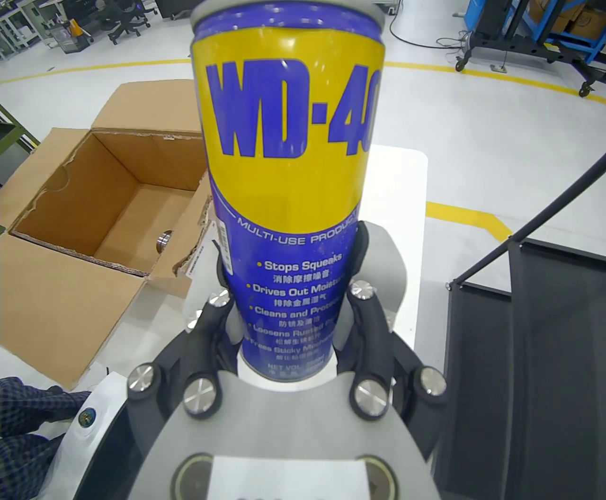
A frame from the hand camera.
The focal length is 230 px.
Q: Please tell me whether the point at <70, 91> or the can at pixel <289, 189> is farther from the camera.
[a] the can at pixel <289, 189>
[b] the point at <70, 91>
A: b
